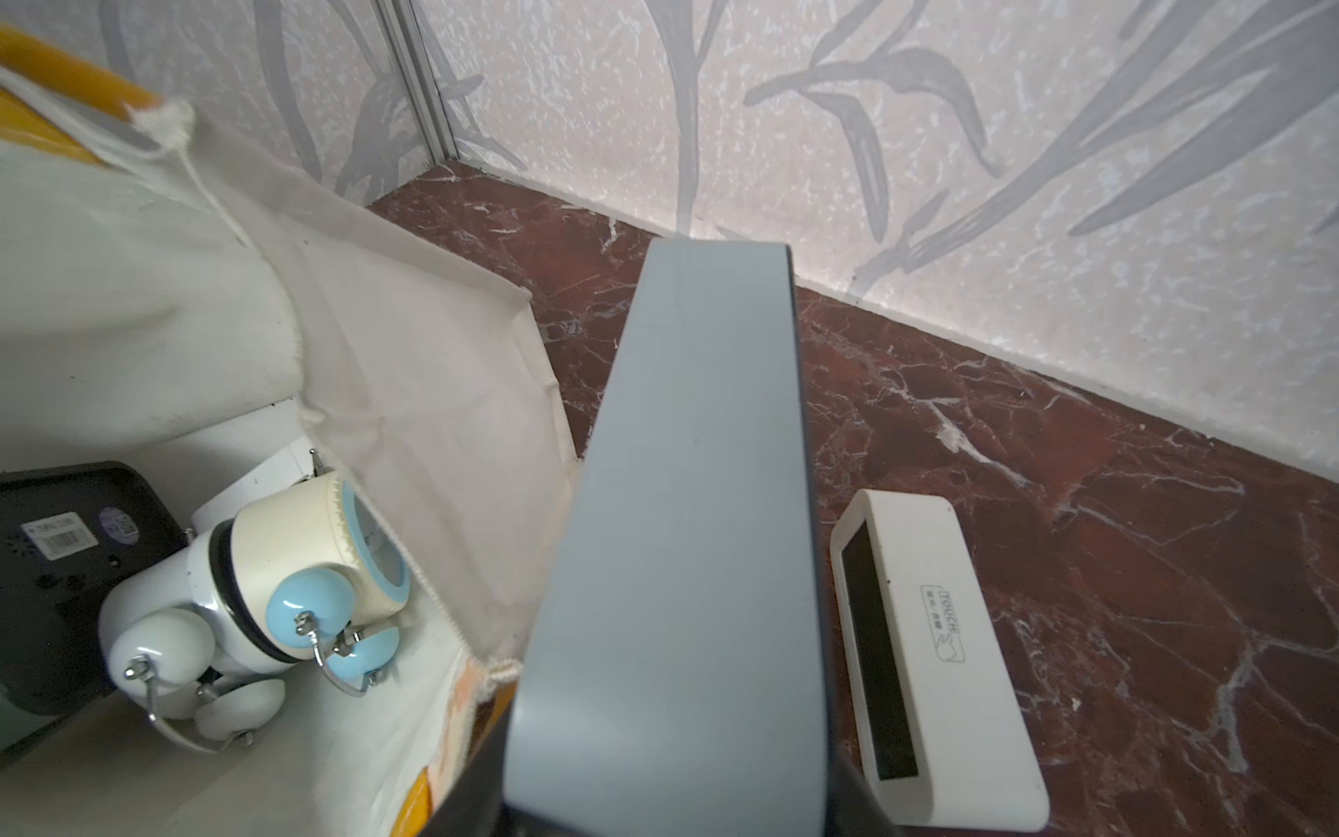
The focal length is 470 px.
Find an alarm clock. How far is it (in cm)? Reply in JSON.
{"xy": [946, 745], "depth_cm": 18.9}
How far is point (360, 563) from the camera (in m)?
0.230
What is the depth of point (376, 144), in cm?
61.0
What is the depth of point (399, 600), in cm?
24.6
